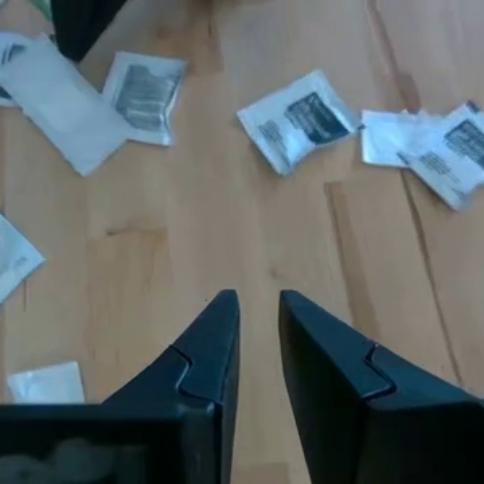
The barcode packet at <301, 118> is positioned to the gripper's right.
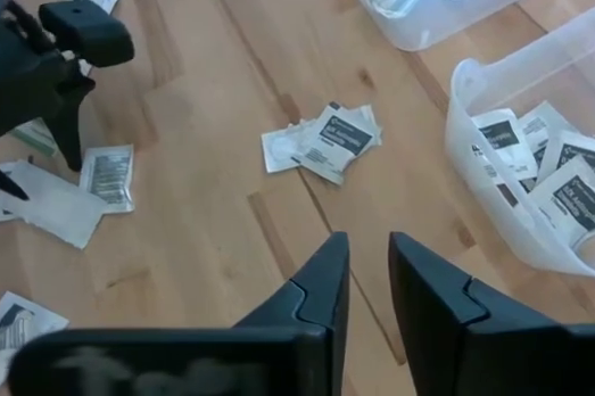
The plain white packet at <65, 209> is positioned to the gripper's left.
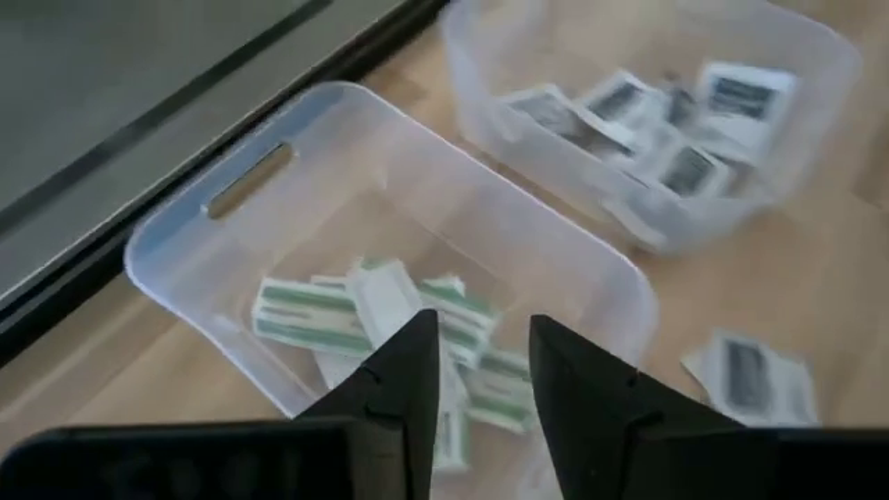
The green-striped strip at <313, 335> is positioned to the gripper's left.
